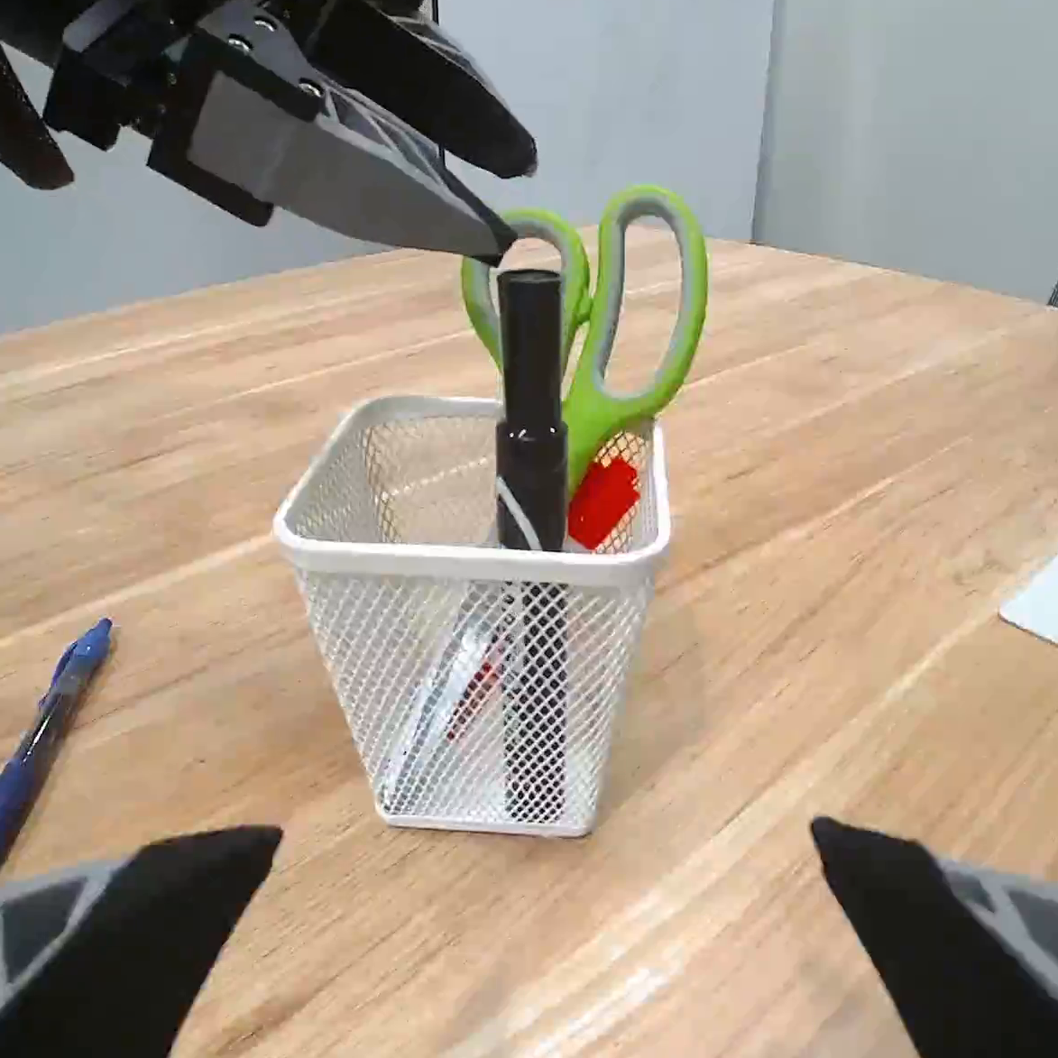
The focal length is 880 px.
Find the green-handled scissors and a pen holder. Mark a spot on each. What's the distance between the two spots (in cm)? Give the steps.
Green-handled scissors: at (597, 414), depth ≈ 25.7 cm
Pen holder: at (477, 662), depth ≈ 22.4 cm
Offset in the image plane ≈ 7.8 cm
Depth offset = 25.7 - 22.4 = 3.3 cm
Straight-line distance = sqrt(offset in the image plane^2 + depth offset^2) = sqrt(7.8^2 + 3.3^2) = 8.5 cm
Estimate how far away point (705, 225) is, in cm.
268.0
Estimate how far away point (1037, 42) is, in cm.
207.1
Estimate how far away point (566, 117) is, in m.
2.186
